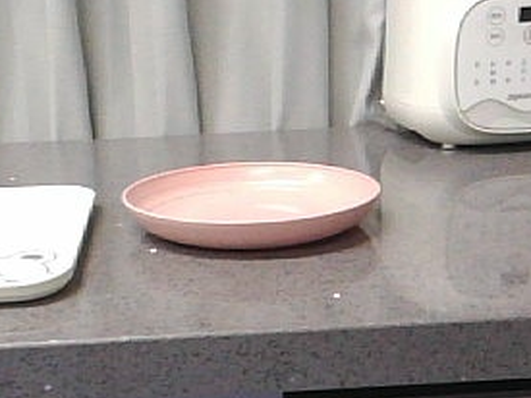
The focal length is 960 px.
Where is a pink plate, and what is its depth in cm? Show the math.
Pixel: (232, 205)
Edge pixels: (126, 205), (371, 205)
Apparent size = 371 − 126 = 245 px
Physical size ≈ 19.1 cm
Distance = focal length × physical size / apparent size = 960 × 19.1 / 245 = 74.8 cm
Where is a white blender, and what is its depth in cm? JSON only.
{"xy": [493, 18], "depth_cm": 91.4}
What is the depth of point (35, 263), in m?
0.664
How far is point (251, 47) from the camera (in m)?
1.133
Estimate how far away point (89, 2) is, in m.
1.106
